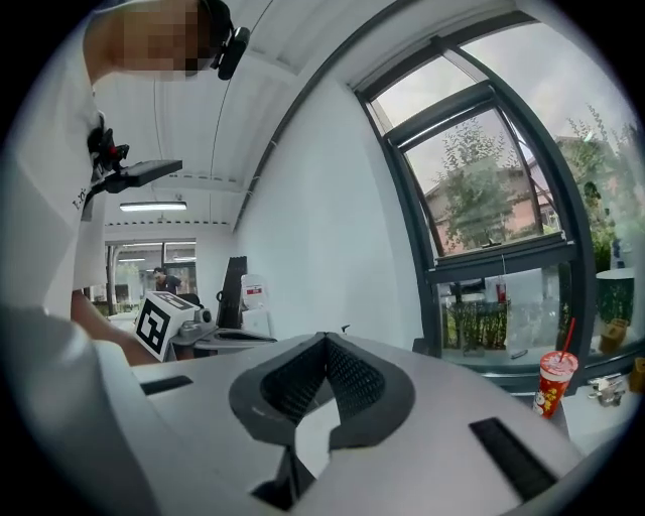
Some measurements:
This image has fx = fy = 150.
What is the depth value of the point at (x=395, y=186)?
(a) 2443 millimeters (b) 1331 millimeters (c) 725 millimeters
c

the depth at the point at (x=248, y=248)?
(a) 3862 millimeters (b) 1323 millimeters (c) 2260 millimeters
c

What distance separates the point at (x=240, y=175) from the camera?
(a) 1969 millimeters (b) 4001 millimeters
a

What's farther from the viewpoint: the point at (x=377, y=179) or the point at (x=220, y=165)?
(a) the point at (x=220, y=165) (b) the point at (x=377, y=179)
a

